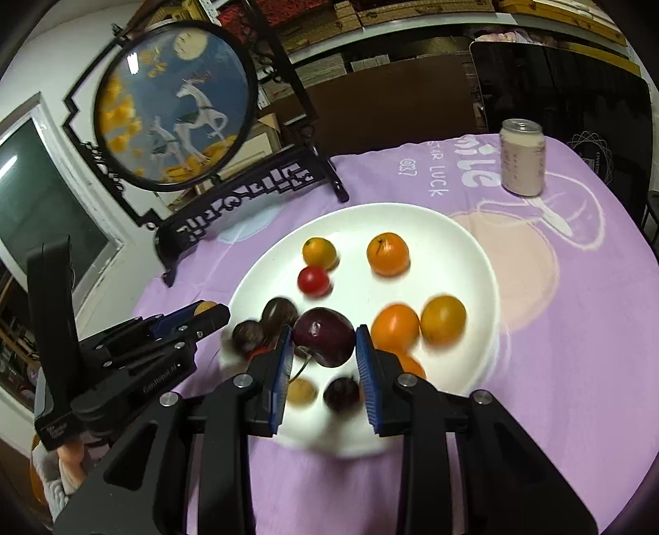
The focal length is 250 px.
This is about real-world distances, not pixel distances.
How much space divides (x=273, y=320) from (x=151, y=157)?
1.201ft

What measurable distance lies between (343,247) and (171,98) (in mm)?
356

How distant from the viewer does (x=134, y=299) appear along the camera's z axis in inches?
40.97

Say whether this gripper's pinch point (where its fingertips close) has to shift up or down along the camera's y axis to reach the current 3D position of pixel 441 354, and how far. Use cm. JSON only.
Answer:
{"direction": "down", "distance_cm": 2.9}

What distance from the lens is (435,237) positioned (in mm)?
233

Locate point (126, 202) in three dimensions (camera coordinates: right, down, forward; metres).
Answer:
(-0.396, -0.133, 0.374)

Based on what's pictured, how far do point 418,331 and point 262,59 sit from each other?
40.3cm

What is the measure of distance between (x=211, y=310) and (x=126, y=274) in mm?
1255

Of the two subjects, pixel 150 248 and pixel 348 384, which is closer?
pixel 348 384

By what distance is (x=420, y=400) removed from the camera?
64 millimetres

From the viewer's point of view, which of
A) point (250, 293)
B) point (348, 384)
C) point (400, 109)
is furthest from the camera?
point (400, 109)

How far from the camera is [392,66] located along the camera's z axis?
0.691m

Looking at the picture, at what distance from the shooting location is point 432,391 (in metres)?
0.067

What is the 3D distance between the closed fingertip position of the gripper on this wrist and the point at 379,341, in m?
0.062

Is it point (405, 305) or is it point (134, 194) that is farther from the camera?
point (134, 194)

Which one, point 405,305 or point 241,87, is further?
point 241,87

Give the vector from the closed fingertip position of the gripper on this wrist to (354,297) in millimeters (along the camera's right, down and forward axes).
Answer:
(27, -9, 114)

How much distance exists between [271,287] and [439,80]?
3.056 feet

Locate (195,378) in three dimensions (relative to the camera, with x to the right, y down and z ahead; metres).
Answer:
(-0.155, 0.129, 0.251)

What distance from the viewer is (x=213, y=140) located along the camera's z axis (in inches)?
13.60

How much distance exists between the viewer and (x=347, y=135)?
0.963 m

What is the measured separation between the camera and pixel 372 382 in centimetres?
7.8

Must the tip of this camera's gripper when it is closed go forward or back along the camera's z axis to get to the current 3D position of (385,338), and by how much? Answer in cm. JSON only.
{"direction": "forward", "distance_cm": 4.4}

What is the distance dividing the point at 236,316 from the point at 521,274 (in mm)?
287

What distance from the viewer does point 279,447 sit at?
6.69 inches

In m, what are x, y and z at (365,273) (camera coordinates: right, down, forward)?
(0.041, 0.004, 0.258)

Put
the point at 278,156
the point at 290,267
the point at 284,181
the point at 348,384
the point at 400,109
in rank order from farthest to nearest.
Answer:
the point at 400,109 > the point at 284,181 > the point at 278,156 > the point at 290,267 > the point at 348,384
